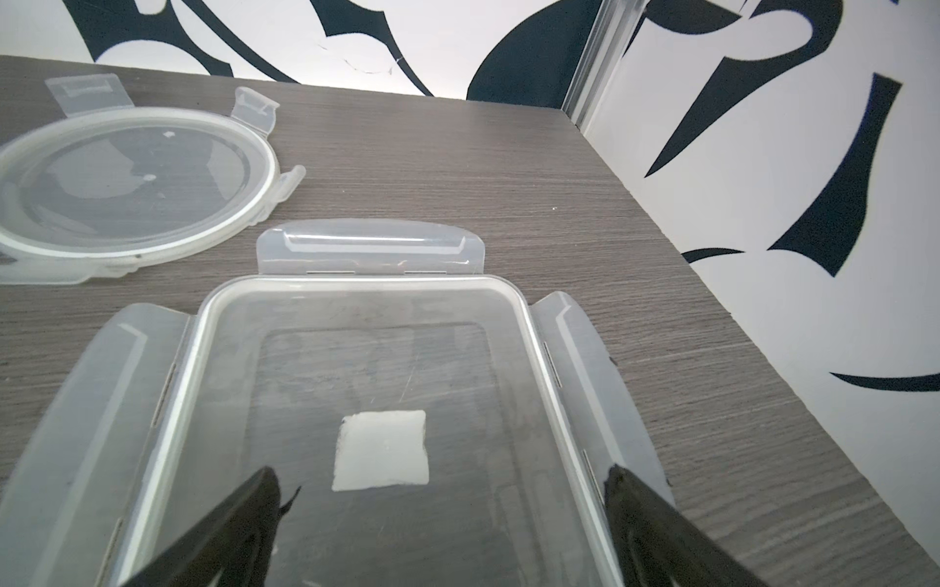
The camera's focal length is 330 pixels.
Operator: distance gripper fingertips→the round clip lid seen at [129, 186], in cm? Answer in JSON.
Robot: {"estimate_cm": 26.5}
